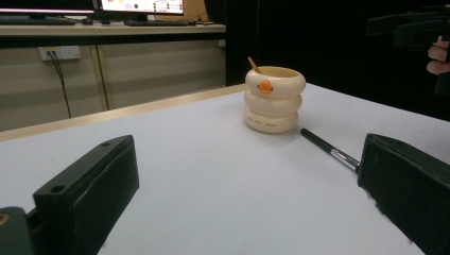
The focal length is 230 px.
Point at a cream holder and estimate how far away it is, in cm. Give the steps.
Pixel: (272, 97)
Edges: (245, 99), (301, 99)
Apparent span = 301 - 245 = 56 px
True span ≈ 9.5 cm
Distance from the camera = focal length * true span / apparent span = 230 * 9.5 / 56 = 39.0 cm
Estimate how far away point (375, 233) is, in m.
0.227
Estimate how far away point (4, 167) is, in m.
0.288
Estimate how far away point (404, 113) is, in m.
0.518
